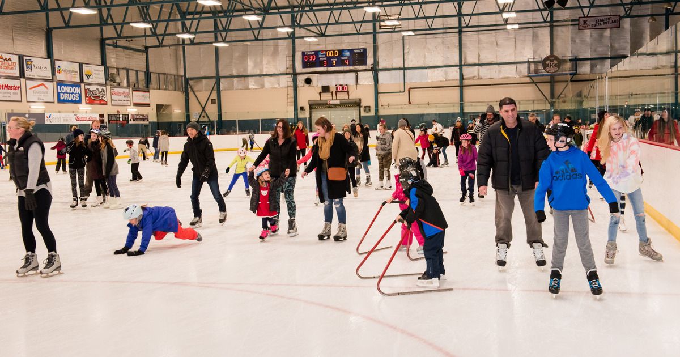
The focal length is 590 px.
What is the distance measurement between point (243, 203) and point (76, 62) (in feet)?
65.8

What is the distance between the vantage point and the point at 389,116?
102 feet

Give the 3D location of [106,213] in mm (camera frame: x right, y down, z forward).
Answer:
(-3649, 553, 9227)

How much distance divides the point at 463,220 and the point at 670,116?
106 inches

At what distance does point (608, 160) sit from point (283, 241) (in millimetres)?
3457

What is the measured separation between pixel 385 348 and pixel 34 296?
9.71 ft

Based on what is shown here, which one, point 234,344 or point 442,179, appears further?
point 442,179

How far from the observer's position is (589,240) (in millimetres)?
4164

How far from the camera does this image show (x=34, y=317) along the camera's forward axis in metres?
4.10

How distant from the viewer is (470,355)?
10.6 feet

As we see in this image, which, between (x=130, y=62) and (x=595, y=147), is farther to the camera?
(x=130, y=62)

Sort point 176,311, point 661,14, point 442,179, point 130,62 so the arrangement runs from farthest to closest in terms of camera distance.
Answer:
point 130,62
point 661,14
point 442,179
point 176,311

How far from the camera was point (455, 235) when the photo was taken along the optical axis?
6770mm

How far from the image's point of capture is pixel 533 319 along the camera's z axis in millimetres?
3789

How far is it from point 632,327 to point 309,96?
1161 inches

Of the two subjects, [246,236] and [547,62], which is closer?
[246,236]

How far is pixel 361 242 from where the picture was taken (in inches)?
238

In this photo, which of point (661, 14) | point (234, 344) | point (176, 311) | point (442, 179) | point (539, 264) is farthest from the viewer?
point (661, 14)

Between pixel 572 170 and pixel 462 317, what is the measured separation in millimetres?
1267

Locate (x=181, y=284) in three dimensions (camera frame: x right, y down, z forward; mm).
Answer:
(-1328, 883, 4938)

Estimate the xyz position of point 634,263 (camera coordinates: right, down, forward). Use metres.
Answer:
(2.56, 0.74, 5.14)

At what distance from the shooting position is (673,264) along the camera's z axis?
16.8 feet

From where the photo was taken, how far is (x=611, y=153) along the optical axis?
5324 millimetres
